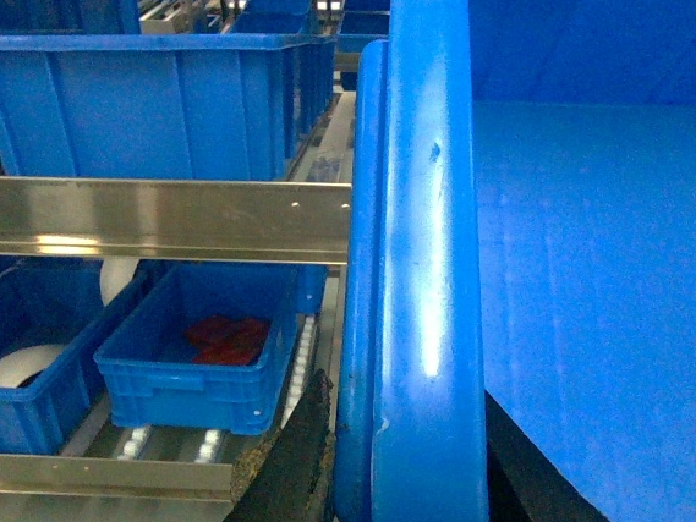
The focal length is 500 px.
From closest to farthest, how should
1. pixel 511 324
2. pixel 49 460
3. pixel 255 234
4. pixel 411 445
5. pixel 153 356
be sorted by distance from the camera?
pixel 411 445 < pixel 511 324 < pixel 255 234 < pixel 49 460 < pixel 153 356

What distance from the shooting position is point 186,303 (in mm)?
1178

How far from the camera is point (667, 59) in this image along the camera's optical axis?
253mm

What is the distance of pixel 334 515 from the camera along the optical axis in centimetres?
8.7

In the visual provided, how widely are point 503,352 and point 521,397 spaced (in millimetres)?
22

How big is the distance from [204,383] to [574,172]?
75.4cm

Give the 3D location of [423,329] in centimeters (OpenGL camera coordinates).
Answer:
(1.1, -1.0, -7.5)

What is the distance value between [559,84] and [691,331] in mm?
144

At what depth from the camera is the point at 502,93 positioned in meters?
0.275

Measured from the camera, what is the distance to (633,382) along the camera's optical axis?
227mm

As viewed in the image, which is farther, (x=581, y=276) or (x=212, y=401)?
(x=212, y=401)

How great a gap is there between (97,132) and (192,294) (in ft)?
2.150

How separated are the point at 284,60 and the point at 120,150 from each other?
0.694ft

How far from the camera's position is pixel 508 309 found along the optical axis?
241mm

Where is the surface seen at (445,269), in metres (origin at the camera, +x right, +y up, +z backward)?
(0.015, -0.001, -0.078)

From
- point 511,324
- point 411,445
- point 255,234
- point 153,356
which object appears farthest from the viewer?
point 153,356

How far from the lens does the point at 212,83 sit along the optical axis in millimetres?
528

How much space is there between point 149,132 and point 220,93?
0.308 feet

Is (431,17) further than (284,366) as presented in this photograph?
No

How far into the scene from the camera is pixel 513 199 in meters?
0.260

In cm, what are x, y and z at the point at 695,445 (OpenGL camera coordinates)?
(15.5, -8.3, -21.7)

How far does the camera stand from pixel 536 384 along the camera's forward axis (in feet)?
0.739
